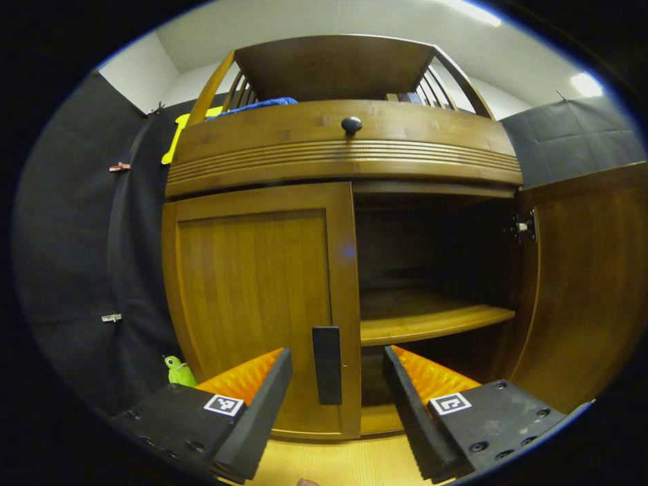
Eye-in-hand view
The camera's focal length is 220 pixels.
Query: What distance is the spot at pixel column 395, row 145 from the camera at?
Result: 252 millimeters
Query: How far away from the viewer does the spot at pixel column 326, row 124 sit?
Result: 263 millimeters
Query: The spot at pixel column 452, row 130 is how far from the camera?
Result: 246 millimeters
